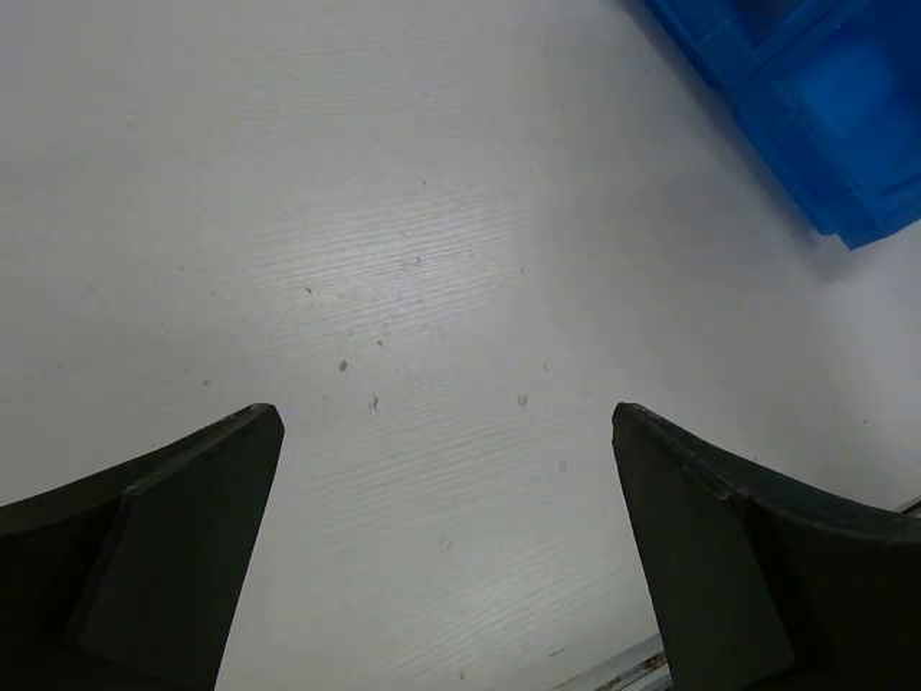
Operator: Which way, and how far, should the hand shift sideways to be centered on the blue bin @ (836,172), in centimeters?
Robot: Right: 26.9 cm
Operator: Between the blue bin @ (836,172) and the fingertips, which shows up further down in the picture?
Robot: The fingertips
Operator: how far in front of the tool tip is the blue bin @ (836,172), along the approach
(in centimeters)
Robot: 26.4 cm
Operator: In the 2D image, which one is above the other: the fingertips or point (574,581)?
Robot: The fingertips
